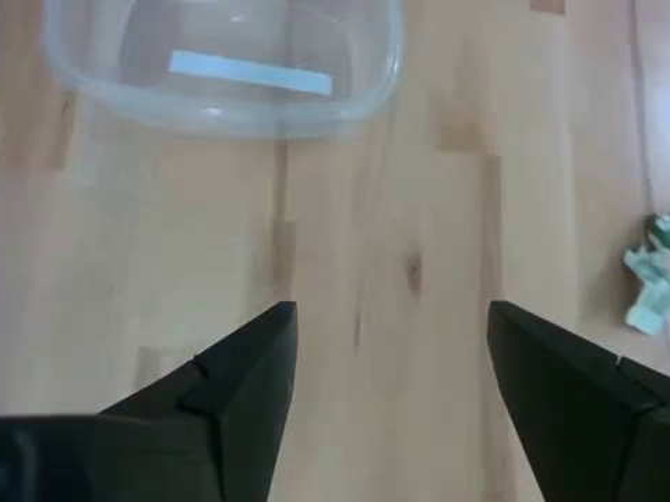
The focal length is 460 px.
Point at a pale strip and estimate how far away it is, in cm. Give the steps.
Location: (253, 73)
Endpoints: (170, 60), (332, 85)
Size in pixels = √((332 − 170)² + (85 − 60)²) = 164 px
True size ≈ 8.3 cm
Distance from the camera = focal length × true size / size in pixels = 460 × 8.3 / 164 = 23.3 cm
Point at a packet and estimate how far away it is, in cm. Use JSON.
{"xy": [663, 265], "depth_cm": 24.3}
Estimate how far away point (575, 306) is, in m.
0.244
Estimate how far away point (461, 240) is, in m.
0.240
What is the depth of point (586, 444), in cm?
6.9
